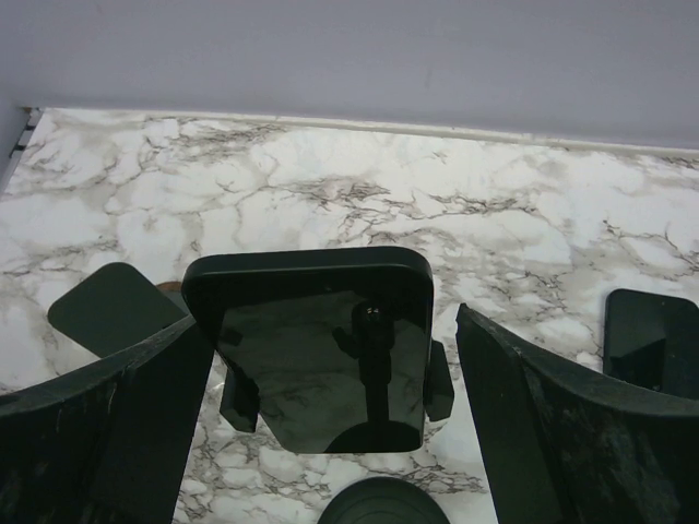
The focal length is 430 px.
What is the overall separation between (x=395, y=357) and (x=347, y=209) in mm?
300

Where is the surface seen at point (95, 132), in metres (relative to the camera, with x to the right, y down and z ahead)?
(-0.304, -0.156, 0.502)

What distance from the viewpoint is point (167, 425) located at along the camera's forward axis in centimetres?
11.2

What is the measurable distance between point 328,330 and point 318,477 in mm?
265

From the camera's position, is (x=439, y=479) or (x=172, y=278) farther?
(x=172, y=278)

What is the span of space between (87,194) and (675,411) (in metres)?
0.542

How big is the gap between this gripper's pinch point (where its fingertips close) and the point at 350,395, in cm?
3.7

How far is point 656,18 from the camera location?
0.315 metres

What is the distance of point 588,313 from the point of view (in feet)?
1.220

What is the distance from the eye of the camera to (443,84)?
0.411 m

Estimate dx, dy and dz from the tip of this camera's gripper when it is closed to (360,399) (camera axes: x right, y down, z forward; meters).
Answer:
(0.009, 0.033, 0.019)

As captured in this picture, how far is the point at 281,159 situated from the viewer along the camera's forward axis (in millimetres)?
462

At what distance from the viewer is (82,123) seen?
509 mm

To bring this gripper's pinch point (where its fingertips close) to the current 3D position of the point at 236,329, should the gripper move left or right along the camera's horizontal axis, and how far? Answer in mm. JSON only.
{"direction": "left", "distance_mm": 30}

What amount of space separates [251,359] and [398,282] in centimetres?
6.2

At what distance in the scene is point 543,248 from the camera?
0.397 m

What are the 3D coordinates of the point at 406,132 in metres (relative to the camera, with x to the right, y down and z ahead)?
(0.058, -0.141, 0.458)

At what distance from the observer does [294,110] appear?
48.1 centimetres

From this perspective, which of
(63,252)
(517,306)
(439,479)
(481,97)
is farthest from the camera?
(63,252)

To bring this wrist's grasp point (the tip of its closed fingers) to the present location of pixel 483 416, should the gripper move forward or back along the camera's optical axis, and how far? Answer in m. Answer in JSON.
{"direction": "back", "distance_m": 0.030}

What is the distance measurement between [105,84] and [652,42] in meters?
0.545

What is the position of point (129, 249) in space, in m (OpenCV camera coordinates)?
(-0.231, -0.015, 0.441)

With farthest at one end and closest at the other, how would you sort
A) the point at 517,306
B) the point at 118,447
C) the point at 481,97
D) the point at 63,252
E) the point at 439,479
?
the point at 63,252
the point at 481,97
the point at 517,306
the point at 439,479
the point at 118,447

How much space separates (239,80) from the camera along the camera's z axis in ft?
1.477

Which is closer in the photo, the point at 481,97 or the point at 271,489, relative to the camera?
the point at 271,489

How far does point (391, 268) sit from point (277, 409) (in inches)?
3.74

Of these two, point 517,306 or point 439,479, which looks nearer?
point 439,479
